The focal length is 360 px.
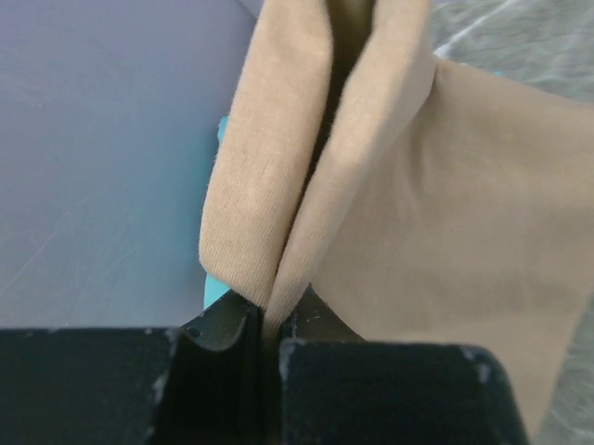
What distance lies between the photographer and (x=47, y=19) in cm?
20.7

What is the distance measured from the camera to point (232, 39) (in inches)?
13.90

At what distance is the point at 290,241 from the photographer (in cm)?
9.3

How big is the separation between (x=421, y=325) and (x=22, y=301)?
243 mm

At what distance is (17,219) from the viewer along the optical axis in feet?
0.677

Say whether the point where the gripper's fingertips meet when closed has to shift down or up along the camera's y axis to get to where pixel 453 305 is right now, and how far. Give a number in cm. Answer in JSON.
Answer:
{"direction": "down", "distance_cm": 3.3}

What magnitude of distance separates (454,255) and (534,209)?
54 mm

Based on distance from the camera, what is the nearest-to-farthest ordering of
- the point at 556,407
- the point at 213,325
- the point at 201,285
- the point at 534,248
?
the point at 213,325 → the point at 534,248 → the point at 556,407 → the point at 201,285

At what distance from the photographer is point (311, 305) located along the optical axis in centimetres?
9.6

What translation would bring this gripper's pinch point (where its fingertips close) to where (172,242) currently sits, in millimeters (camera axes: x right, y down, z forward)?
(-102, -2, 168)

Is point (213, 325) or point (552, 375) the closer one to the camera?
point (213, 325)

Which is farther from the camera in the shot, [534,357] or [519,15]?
[519,15]

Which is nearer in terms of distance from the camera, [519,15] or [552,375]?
[552,375]

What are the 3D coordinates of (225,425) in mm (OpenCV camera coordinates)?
(-11, 32, 57)

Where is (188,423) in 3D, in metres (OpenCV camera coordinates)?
(-0.012, 0.022, 0.040)

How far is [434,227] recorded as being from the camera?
0.225 meters

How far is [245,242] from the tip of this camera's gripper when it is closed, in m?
0.059

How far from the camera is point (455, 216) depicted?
0.224 m

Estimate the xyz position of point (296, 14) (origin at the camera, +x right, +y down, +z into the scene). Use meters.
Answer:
(0.000, -0.054, 0.092)

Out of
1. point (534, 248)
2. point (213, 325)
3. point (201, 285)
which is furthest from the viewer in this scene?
point (201, 285)

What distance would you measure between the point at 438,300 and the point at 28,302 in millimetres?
251

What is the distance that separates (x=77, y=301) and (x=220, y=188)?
0.209 metres

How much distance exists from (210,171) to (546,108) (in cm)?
26.8

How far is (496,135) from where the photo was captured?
218mm

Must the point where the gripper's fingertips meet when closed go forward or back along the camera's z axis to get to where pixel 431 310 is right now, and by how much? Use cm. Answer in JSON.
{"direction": "forward", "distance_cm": 7.7}

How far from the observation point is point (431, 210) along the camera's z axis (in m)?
0.226
